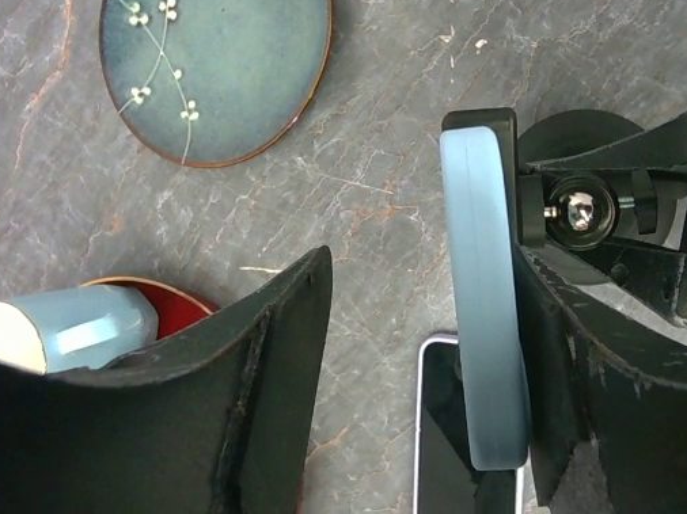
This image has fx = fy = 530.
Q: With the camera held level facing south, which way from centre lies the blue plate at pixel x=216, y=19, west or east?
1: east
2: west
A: 1
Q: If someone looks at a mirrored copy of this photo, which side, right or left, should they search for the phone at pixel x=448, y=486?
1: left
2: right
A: 1
